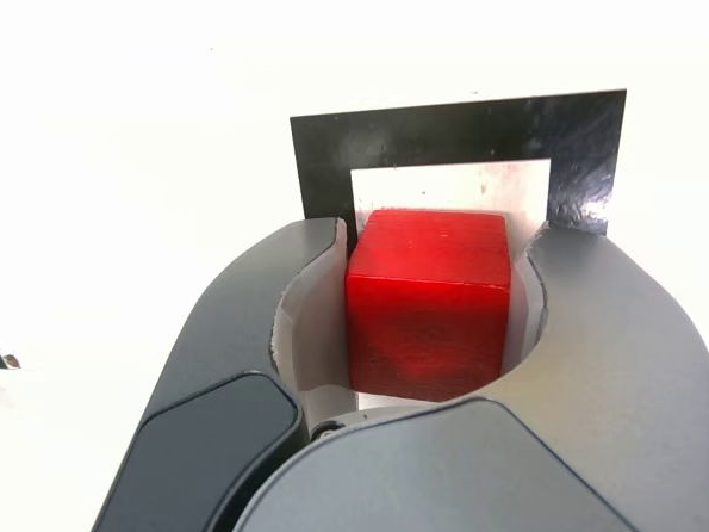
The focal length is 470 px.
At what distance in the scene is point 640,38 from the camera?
0.122 m

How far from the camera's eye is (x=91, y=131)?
162 millimetres

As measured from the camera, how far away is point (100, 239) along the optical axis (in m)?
0.182

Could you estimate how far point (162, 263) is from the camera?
0.182 metres

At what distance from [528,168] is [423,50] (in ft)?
0.153

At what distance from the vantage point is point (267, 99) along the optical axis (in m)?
0.146

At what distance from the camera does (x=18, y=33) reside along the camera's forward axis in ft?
0.497

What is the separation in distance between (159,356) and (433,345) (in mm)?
140

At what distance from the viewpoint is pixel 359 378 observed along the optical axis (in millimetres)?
127

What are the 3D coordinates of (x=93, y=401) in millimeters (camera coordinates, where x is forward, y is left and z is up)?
(228, 130, -68)

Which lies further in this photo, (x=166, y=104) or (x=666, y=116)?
(x=166, y=104)

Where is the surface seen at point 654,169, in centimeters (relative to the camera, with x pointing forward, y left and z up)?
(13.5, -8.7, 2.8)

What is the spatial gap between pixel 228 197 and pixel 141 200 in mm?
35

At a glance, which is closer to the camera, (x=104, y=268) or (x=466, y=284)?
(x=466, y=284)

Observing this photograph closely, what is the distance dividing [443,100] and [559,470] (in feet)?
0.362

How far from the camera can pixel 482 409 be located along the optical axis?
0.062m

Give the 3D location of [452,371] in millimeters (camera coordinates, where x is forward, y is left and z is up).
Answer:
(119, -25, -27)

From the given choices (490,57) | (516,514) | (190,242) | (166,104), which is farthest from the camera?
(190,242)

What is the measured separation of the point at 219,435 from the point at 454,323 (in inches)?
2.57

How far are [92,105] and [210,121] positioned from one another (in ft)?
0.143

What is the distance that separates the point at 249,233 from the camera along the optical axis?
16.9 centimetres

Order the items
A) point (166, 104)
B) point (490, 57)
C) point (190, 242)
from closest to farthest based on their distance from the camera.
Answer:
point (490, 57) < point (166, 104) < point (190, 242)

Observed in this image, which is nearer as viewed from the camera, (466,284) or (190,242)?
(466,284)
